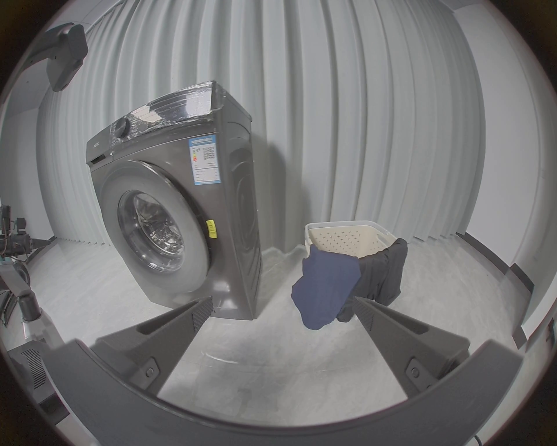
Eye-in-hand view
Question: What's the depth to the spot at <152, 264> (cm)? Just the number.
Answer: 46.9

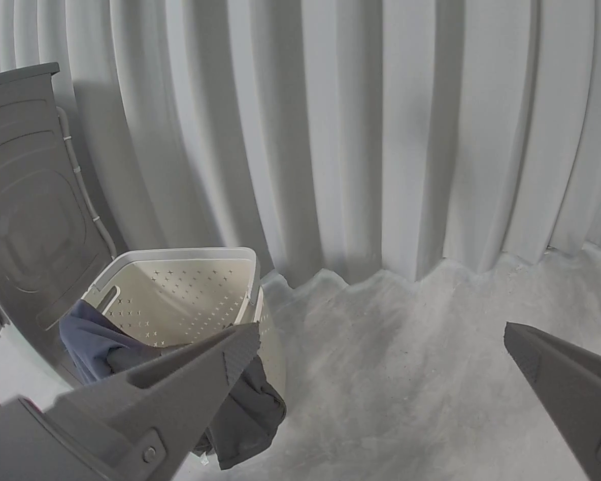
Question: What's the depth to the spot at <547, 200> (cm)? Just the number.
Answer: 58.5

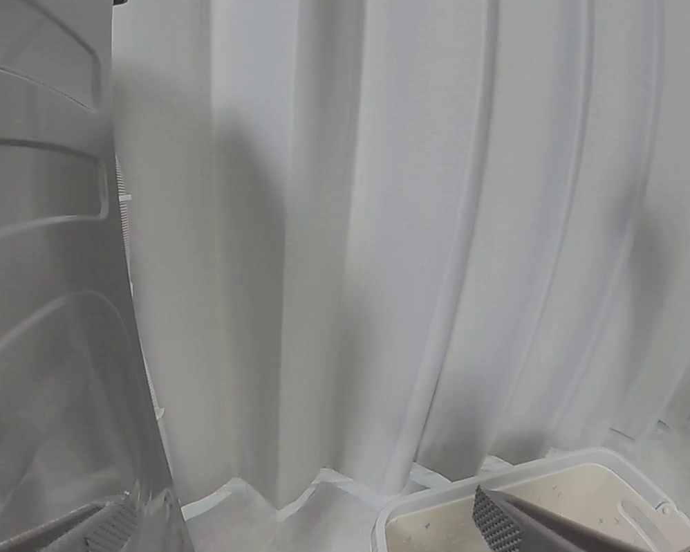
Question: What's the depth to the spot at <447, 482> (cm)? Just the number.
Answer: 72.0

